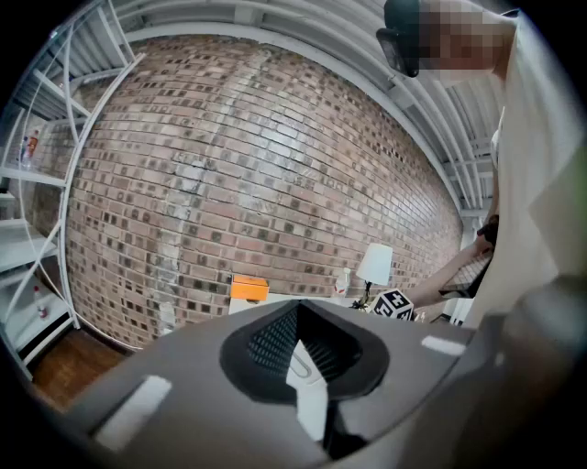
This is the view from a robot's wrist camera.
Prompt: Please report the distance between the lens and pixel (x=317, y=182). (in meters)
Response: Approximately 0.672 m

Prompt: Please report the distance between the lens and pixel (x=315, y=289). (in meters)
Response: Approximately 0.725 m

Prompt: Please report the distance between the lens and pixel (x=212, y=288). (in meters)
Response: Approximately 0.547 m

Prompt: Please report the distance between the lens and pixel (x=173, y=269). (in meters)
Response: Approximately 0.483 m

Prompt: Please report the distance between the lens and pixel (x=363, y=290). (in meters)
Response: Approximately 0.858 m

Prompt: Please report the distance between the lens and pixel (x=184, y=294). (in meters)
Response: Approximately 0.503 m

